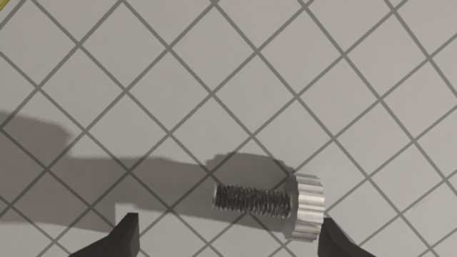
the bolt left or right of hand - Right
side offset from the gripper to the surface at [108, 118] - Left 5 cm
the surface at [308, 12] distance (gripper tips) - 10 cm
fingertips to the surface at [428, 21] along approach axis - 1 cm
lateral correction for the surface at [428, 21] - Right
